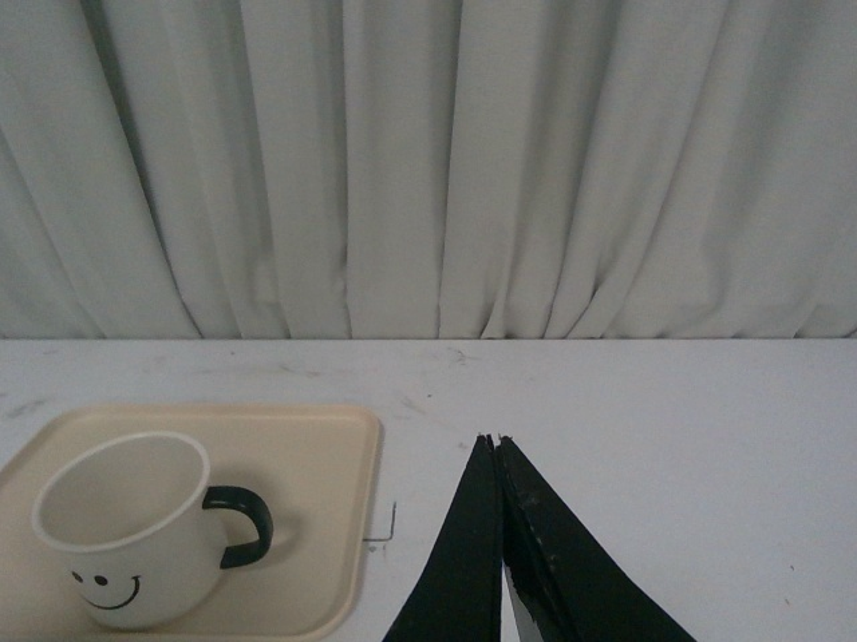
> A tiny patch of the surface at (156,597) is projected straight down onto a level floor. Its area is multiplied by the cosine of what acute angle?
81 degrees.
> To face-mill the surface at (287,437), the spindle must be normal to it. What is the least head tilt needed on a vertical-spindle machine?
2 degrees.
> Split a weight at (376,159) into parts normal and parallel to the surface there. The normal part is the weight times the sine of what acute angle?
4 degrees.
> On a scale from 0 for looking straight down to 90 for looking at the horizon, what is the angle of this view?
59 degrees.
